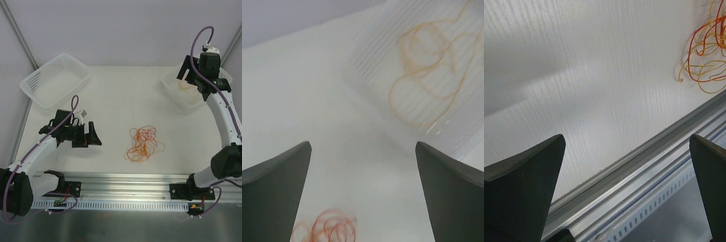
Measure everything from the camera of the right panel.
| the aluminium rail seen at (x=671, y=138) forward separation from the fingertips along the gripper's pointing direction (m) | 0.104 |
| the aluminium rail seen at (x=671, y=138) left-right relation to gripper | right |
